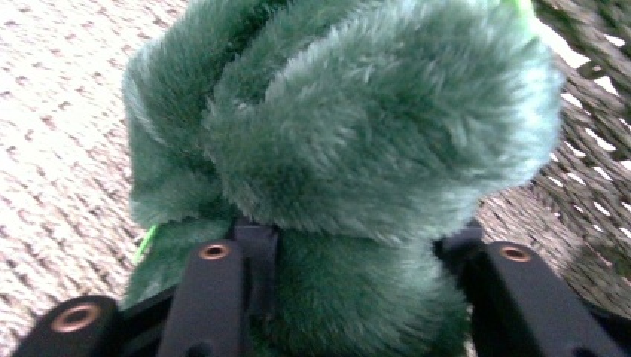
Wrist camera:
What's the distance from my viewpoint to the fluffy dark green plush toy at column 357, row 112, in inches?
2.8
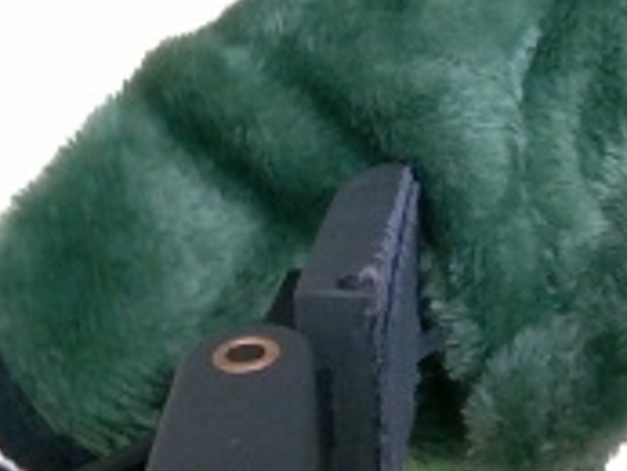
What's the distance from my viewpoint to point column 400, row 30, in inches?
5.1
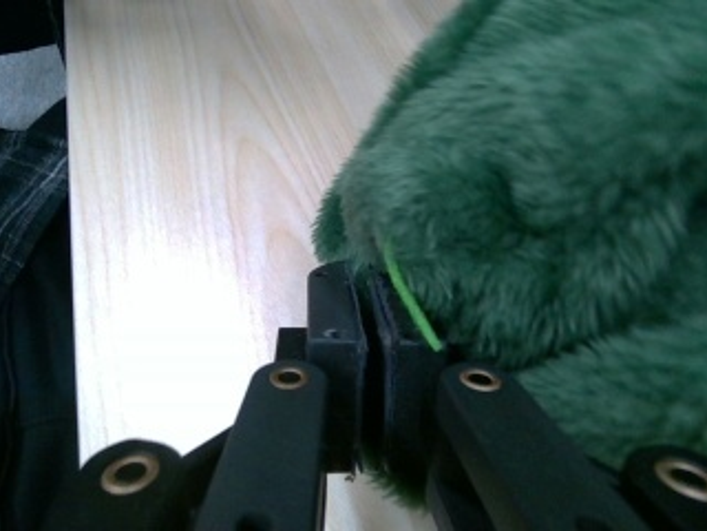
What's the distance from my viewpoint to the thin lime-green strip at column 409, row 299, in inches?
3.3
